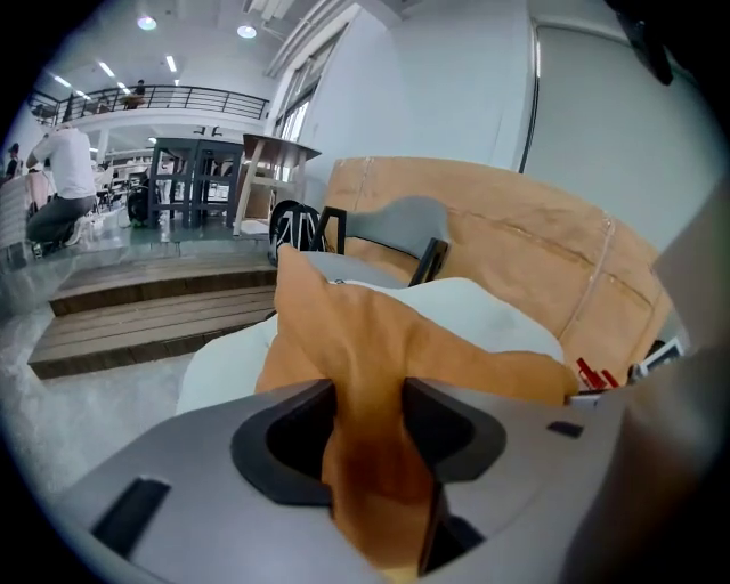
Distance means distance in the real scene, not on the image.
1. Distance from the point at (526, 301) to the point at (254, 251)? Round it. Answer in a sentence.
I get 161 cm.
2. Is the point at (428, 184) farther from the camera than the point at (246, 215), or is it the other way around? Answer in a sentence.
The point at (246, 215) is the more distant one.
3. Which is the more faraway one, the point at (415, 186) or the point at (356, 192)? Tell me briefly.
Probably the point at (356, 192).
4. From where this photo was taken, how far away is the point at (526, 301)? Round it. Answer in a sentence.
Its depth is about 51 cm.
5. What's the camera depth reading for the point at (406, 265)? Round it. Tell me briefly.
Estimated at 84 cm.
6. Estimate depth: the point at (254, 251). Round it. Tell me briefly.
Close to 114 cm.
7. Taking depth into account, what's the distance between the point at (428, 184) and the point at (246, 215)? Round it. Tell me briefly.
Best guess: 228 cm.
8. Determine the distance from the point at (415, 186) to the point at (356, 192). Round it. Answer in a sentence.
I'd say 42 cm.
